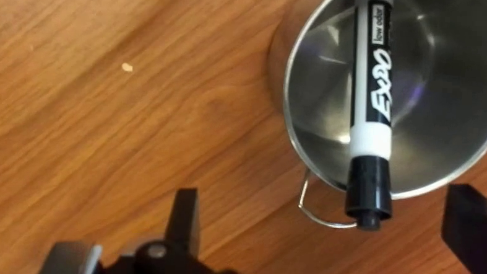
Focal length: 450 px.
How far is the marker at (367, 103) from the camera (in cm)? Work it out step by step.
Physical size ≈ 1.6 cm
Endpoints: (351, 103), (391, 103)
Apparent size = 391 − 351 = 40 px
Depth = focal length × physical size ÷ apparent size = 450 × 1.6 ÷ 40 = 18.0 cm
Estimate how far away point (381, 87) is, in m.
0.18
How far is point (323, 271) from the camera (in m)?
0.28
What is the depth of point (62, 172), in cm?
25.2
